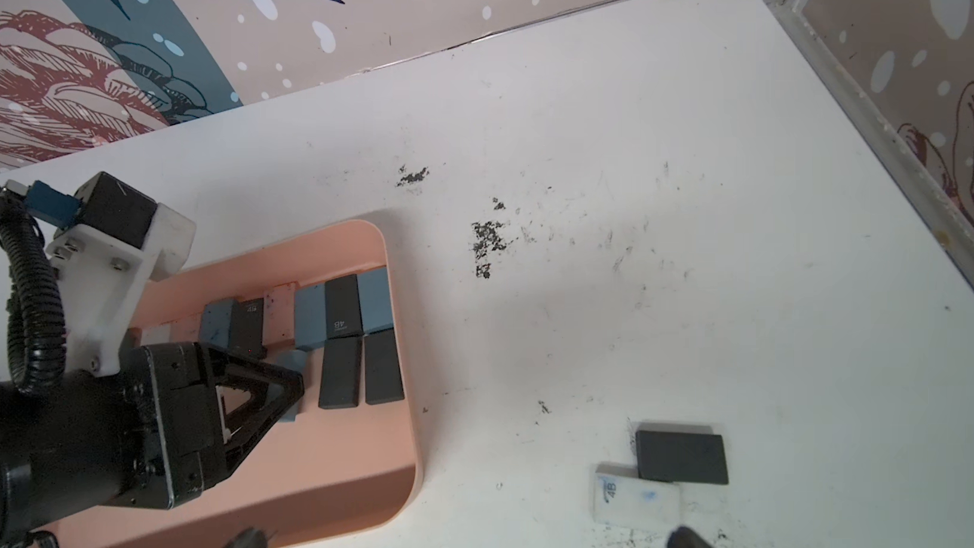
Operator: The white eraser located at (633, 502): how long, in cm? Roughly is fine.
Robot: Maybe 5 centimeters.
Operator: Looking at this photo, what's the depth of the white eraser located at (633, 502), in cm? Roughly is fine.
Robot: It's 22 centimeters away.
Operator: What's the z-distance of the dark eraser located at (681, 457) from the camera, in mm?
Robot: Depth: 226 millimeters.
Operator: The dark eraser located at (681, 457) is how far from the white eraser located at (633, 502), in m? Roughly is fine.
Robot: My estimate is 0.04 meters.
